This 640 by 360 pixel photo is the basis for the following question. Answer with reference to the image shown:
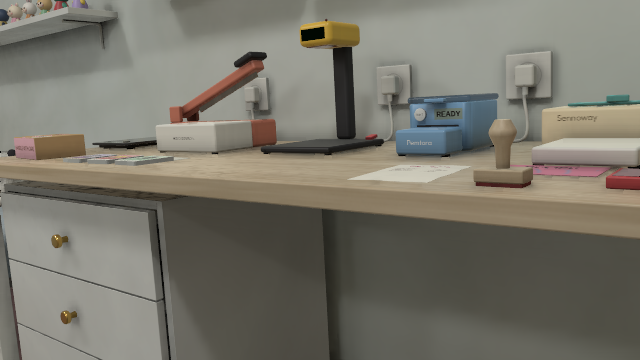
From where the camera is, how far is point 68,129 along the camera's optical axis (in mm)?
2129

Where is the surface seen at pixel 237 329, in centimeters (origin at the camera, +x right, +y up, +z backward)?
(-16.5, -29.9, -112.6)

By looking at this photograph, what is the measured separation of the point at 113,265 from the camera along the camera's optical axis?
1.062 metres

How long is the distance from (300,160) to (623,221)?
1.838ft

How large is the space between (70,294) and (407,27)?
0.909m

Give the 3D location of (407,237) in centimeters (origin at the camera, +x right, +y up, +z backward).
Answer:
(19.8, -13.0, -127.2)

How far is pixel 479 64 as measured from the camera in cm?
111.4

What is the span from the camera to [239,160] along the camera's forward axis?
3.278 feet

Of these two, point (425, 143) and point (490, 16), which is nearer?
point (425, 143)

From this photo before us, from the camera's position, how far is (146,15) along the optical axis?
174.1 centimetres

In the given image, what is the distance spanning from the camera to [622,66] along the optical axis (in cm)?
96.0

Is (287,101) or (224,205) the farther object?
(287,101)

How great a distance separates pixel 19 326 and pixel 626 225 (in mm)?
1374

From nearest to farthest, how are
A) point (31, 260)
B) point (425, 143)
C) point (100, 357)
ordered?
1. point (425, 143)
2. point (100, 357)
3. point (31, 260)

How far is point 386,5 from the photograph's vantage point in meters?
1.223

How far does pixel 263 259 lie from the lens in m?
1.176

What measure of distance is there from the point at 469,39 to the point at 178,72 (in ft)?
3.012

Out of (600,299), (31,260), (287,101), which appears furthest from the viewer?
(287,101)

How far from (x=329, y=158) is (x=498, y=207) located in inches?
17.83

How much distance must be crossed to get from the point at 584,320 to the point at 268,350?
0.632m

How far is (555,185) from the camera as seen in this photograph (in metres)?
0.566

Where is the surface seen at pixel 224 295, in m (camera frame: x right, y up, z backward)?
(-0.186, -0.225, -1.094)

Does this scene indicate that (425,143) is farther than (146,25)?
No
